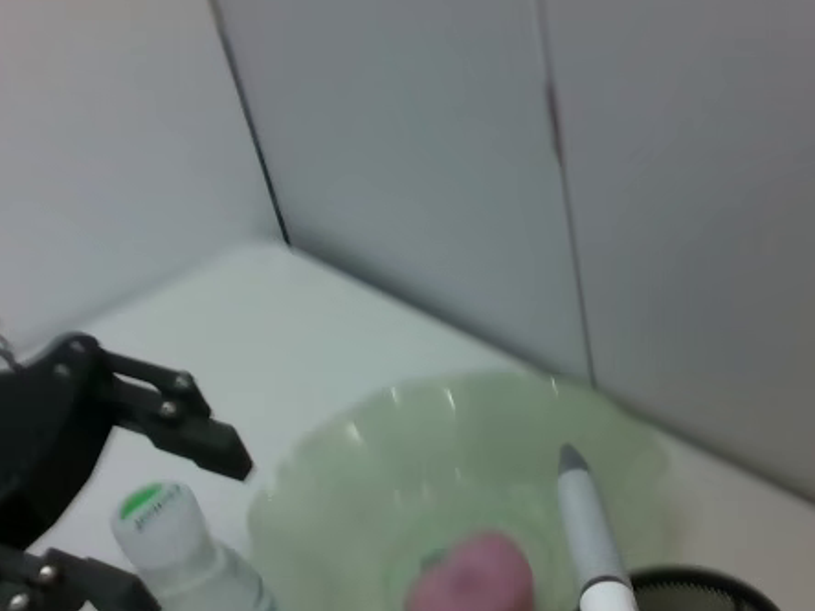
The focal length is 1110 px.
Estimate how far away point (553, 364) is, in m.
0.733
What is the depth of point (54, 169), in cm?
87.7
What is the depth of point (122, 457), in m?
0.759
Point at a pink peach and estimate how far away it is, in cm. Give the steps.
Pixel: (468, 588)
Edges: (408, 591), (535, 591)
Apparent size = 535 − 408 = 127 px
Physical size ≈ 6.1 cm
Distance from the camera = focal length × physical size ÷ apparent size = 1110 × 6.1 ÷ 127 = 53.3 cm
